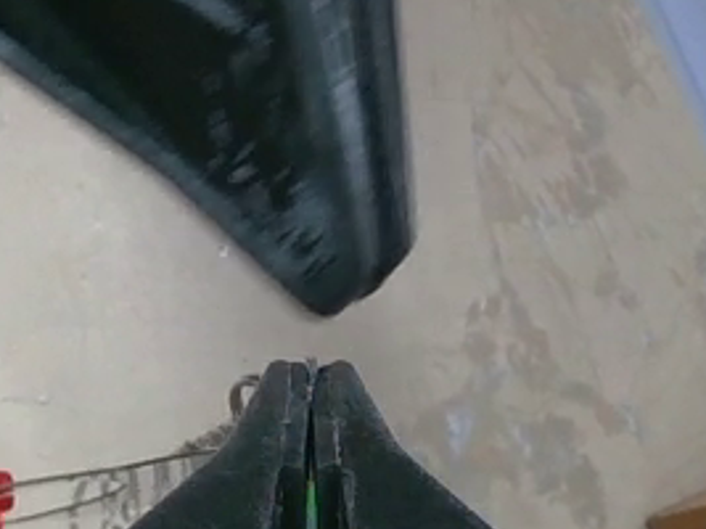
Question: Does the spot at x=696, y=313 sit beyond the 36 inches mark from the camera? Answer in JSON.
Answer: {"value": false}

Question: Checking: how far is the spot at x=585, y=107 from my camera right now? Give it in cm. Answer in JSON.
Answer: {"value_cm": 61.2}

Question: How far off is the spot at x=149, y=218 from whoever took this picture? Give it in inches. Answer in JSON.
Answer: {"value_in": 18.6}

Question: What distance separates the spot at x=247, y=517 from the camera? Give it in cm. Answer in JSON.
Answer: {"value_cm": 8.9}

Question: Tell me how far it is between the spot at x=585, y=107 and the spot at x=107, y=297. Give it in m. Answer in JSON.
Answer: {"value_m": 0.310}

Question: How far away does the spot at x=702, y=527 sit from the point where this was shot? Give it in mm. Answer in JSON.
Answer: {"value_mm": 479}

